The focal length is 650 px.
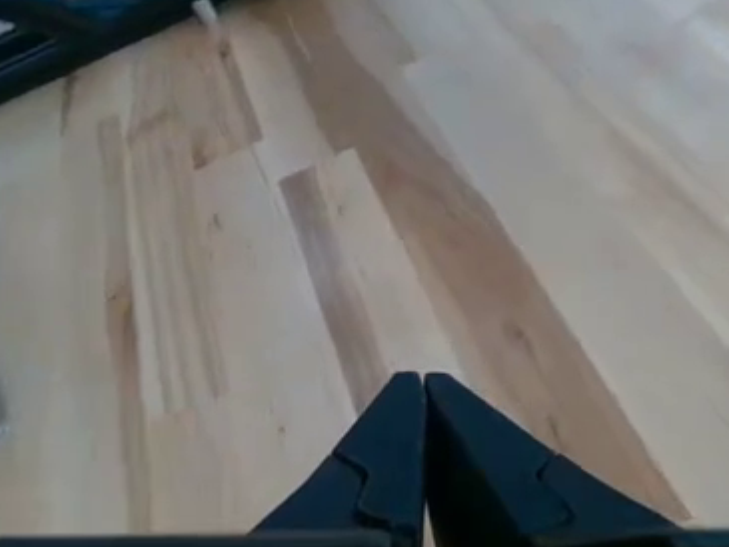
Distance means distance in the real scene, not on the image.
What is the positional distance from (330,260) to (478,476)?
233 mm

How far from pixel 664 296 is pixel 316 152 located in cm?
19.2

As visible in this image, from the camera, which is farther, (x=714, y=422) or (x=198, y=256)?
(x=198, y=256)

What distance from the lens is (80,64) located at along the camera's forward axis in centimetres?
49.2

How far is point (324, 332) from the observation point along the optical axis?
277 mm

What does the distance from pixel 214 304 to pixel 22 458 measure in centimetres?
10.7

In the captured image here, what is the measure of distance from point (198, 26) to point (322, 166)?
0.687ft

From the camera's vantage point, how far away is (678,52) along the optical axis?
317mm

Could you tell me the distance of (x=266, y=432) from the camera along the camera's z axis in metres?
0.26

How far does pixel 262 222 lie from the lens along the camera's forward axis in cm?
33.0

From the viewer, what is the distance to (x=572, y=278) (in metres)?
0.26

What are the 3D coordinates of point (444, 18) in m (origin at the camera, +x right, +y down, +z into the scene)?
(0.048, -0.154, 0.393)

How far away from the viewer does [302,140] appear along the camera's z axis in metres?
0.36

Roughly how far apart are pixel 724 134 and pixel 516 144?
89 millimetres

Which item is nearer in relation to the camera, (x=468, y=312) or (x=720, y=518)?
(x=720, y=518)

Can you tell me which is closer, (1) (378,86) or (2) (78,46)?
(1) (378,86)

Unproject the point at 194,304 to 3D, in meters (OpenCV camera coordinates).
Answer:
(-0.081, 0.015, 0.309)

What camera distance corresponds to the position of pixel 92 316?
325 millimetres

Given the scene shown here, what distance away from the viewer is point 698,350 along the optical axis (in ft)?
0.74

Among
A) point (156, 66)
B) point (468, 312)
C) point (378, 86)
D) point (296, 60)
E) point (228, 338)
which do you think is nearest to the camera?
point (468, 312)

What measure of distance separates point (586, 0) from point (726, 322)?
0.22 meters

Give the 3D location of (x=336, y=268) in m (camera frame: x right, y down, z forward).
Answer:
(-0.013, -0.002, 0.297)

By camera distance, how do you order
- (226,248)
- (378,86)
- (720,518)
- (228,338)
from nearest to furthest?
(720,518), (228,338), (226,248), (378,86)
